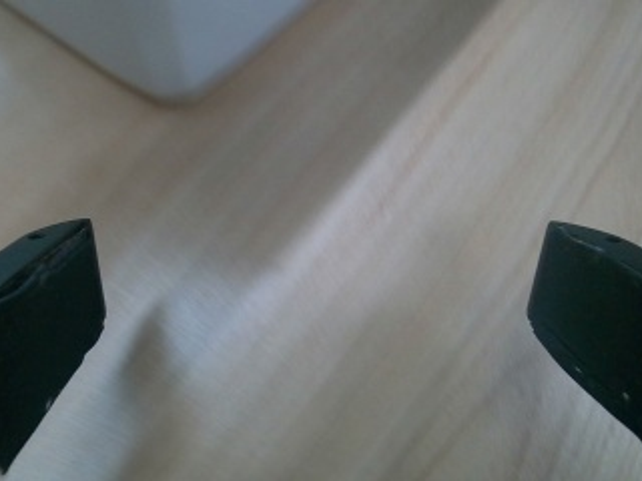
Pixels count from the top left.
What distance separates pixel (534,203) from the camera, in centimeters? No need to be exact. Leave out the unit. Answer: 14
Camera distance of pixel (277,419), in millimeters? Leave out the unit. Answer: 108
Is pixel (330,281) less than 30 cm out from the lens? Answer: yes
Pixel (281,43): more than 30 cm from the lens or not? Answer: no
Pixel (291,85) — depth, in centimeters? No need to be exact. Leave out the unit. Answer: 15
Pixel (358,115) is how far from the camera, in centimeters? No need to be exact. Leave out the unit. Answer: 15
